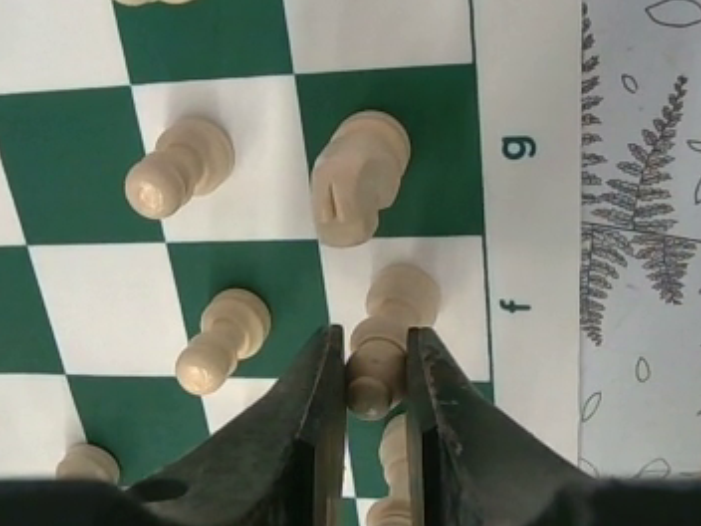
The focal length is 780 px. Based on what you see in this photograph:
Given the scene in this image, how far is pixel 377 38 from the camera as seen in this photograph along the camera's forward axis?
0.155 meters

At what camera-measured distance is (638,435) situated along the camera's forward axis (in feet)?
0.601

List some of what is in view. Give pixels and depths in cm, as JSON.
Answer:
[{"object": "board", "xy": [34, 20], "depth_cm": 16.8}]

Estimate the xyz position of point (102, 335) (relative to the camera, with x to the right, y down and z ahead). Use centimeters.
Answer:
(-6.3, 1.8, 20.0)

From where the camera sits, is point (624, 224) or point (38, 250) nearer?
point (624, 224)

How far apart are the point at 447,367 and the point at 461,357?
0.064 m

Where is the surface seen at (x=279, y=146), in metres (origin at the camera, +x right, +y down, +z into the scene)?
(-0.015, -0.025, 0.169)

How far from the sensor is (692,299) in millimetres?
166

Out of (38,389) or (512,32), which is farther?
(38,389)

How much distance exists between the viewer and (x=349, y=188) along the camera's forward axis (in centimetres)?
13.2

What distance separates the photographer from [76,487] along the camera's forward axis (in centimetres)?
3.4

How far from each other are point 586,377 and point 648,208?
4.3 centimetres

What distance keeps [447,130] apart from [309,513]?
97 millimetres

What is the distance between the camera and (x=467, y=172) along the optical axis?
16.3 cm

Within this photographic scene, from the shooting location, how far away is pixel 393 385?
14.2cm

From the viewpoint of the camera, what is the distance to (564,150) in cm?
15.7

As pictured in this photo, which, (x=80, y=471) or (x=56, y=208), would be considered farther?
(x=80, y=471)

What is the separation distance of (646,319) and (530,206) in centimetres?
3.7
